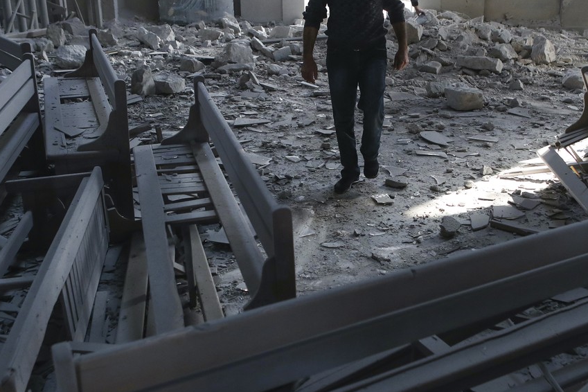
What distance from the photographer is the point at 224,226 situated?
3662 mm

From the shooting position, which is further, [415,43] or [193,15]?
[193,15]

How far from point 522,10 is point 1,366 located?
1259 centimetres

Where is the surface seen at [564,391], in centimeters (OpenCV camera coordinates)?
(106, 77, 267)

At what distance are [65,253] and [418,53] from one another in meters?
7.51

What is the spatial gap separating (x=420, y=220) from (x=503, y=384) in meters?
2.28

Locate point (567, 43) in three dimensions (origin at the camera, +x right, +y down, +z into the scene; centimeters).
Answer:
(461, -257, 1131)

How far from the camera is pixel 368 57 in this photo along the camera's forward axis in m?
5.22

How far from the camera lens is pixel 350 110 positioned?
17.5ft

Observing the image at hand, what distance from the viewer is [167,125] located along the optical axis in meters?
7.45

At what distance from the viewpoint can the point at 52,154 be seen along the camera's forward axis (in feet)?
14.7

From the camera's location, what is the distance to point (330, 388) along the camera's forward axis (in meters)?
2.67

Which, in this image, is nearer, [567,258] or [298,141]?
[567,258]

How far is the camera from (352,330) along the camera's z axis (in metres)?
2.04

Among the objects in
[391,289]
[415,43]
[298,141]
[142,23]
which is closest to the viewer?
[391,289]

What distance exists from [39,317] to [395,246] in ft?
8.19

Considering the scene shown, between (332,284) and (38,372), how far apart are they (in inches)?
64.3

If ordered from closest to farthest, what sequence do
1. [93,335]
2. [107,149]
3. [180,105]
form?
[93,335] < [107,149] < [180,105]

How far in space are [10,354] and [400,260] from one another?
8.27 feet

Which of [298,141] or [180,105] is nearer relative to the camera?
[298,141]

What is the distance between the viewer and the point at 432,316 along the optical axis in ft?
7.20

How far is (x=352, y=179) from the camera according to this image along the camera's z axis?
217 inches

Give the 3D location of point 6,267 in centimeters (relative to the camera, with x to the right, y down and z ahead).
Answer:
(-154, 38, 396)
